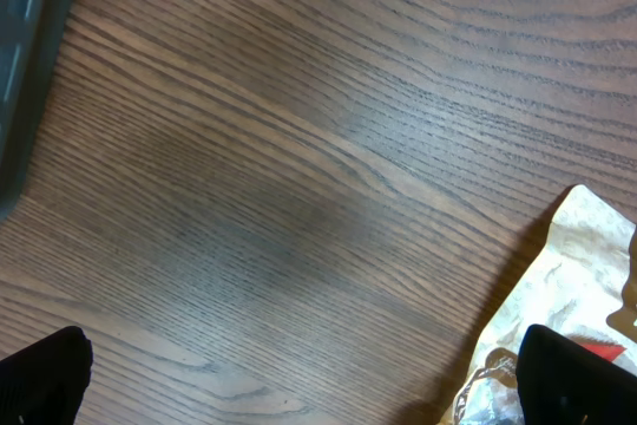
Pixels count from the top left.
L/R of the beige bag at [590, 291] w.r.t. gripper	Right.
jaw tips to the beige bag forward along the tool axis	8 cm.
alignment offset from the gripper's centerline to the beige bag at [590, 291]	Right: 15 cm / down: 5 cm.
